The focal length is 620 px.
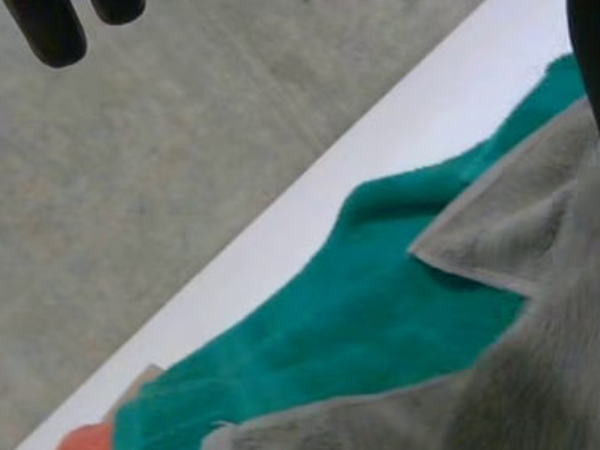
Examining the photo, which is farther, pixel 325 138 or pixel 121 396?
pixel 325 138

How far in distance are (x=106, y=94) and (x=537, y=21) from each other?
457mm

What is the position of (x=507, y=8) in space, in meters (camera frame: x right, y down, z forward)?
(0.243, -0.253, 0.714)

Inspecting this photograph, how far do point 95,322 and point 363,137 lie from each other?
0.368 metres

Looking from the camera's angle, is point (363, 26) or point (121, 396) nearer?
point (121, 396)

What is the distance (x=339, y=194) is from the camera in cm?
61.5

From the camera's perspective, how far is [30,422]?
0.700m

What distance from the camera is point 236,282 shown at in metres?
0.624

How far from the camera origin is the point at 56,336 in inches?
27.30

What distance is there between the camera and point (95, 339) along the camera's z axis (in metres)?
0.709

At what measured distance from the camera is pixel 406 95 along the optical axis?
2.354ft

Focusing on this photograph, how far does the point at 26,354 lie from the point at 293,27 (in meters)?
0.478

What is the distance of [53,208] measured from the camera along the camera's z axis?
2.195 ft

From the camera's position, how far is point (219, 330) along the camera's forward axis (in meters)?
0.561

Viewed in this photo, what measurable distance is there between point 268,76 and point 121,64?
0.168 m

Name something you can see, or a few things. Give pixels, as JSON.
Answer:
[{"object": "green towel", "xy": [331, 352]}, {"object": "grey towel", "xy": [553, 414]}]

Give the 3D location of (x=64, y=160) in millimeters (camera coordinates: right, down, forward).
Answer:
(-253, -69, 665)
